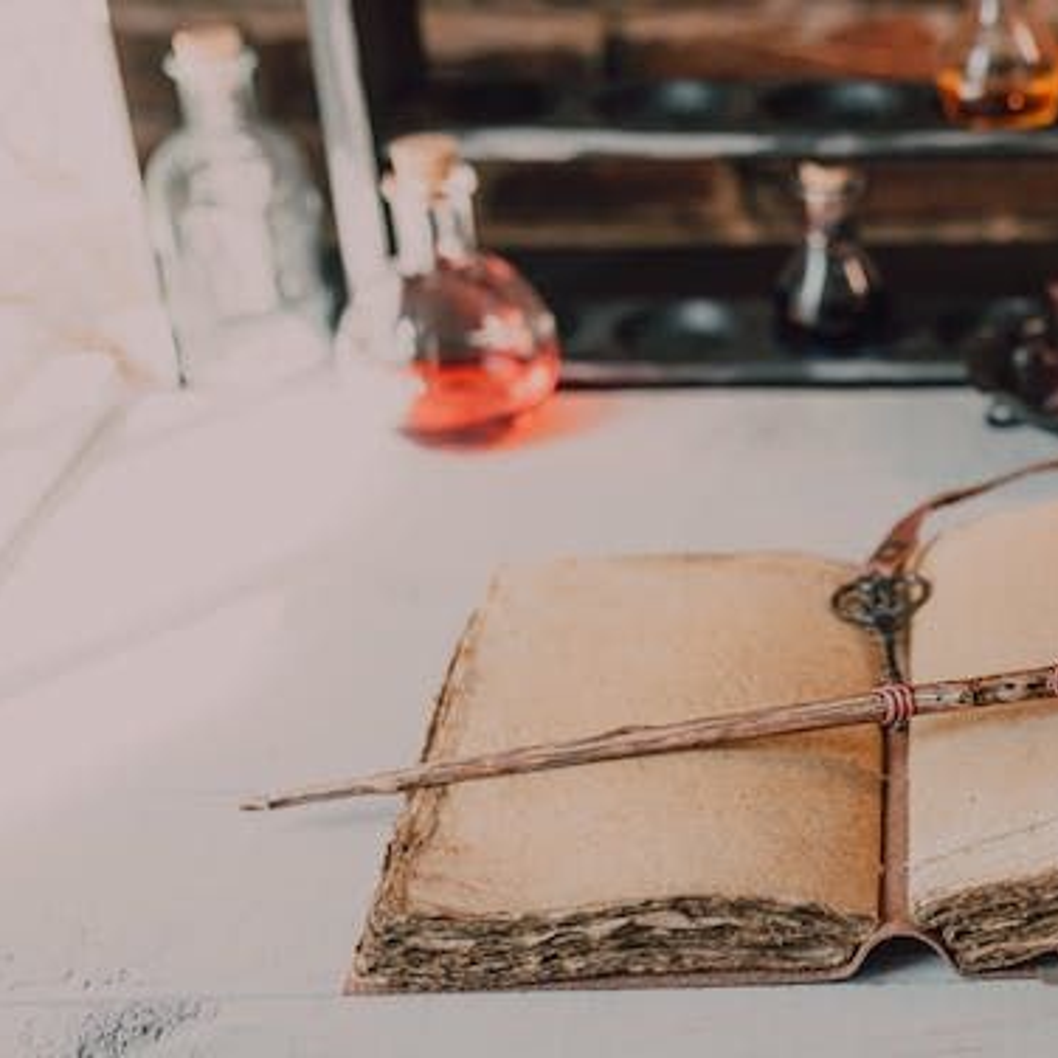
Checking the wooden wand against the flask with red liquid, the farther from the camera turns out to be the flask with red liquid.
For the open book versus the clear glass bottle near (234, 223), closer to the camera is the open book.
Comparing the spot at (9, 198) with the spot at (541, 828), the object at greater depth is the spot at (9, 198).
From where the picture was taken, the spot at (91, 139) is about 4.1 feet away.
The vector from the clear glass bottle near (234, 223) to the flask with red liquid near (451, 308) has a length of 0.5 feet.
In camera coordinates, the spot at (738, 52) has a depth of 5.0 feet.
